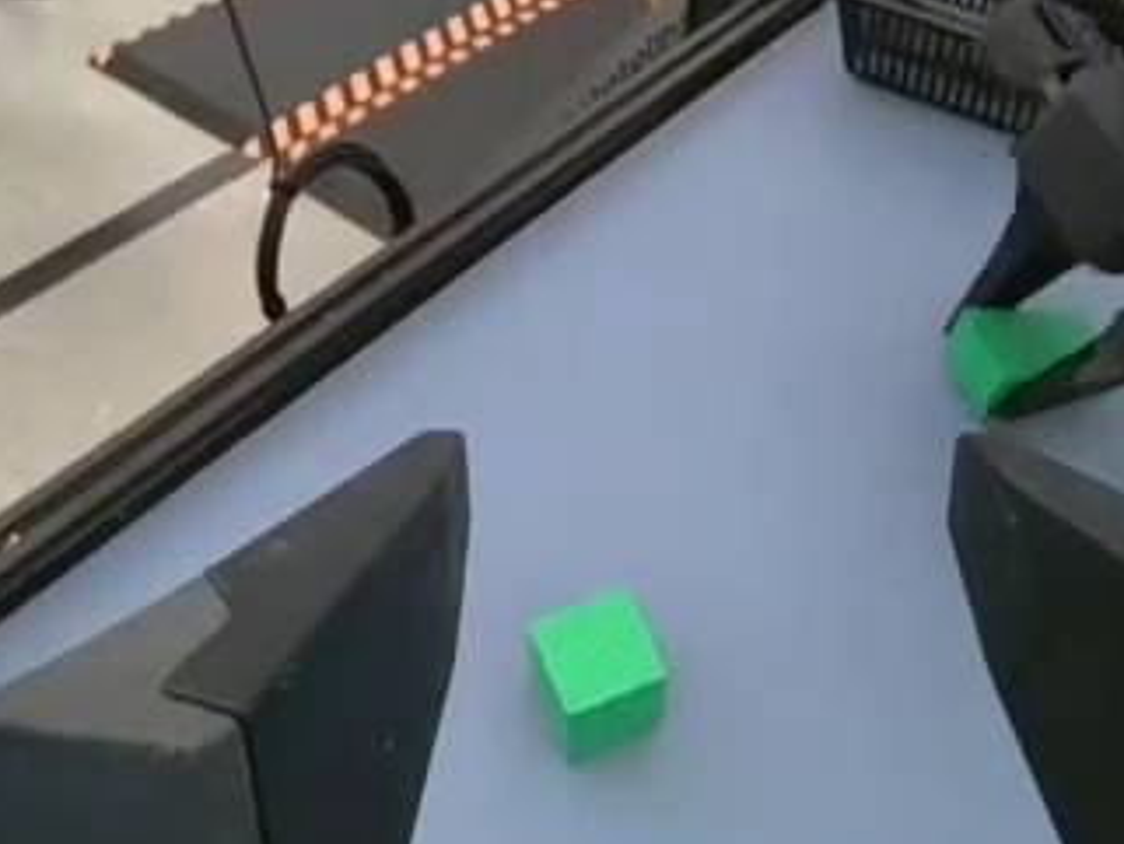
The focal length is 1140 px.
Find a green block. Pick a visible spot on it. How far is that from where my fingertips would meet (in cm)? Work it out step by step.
Where the fingertips would meet: pixel (709, 493), depth ≈ 11.0 cm
Green block: pixel (600, 667), depth ≈ 30.1 cm
Ahead = object depth - fingertip depth = 30.1 - 11.0 = 19.1 cm
Right of the fingertips ≈ -1.1 cm
Down from the fingertips ≈ 8.0 cm
Total distance = √(ahead² + right² + down²) = √(19.1² + (-1.1)² + 8.0²) = 20.7 cm
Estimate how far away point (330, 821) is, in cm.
7.2
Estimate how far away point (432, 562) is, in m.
0.092
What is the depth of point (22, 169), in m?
1.911
